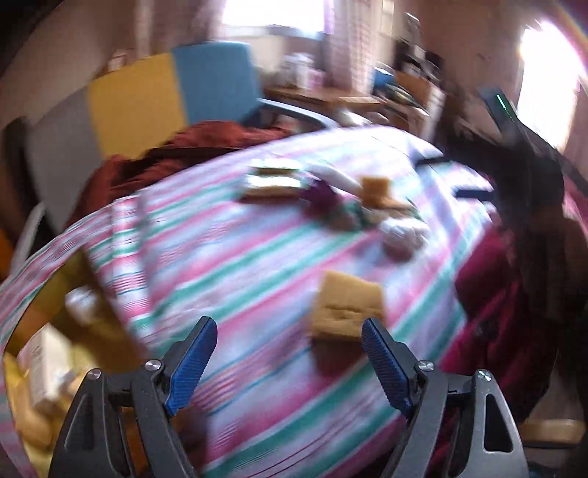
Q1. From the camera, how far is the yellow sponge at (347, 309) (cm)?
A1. 18.9cm.

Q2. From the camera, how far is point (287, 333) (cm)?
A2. 20.7cm.

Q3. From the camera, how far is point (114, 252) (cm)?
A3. 27.2cm.

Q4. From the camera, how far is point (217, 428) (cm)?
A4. 14.4cm.

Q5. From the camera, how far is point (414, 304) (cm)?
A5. 22.7cm.

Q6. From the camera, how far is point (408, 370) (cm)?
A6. 7.2cm.

